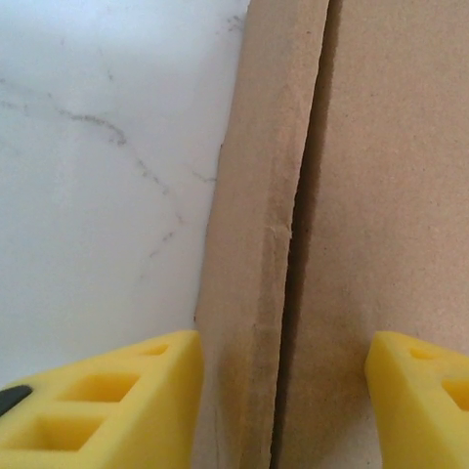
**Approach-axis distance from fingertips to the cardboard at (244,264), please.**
About 0.7 centimetres.

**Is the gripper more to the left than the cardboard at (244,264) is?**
No.

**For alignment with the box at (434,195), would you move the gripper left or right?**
Right.

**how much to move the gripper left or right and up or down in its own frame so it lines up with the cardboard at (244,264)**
1.0 centimetres left, 2.2 centimetres up.

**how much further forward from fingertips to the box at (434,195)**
About 4.0 centimetres.

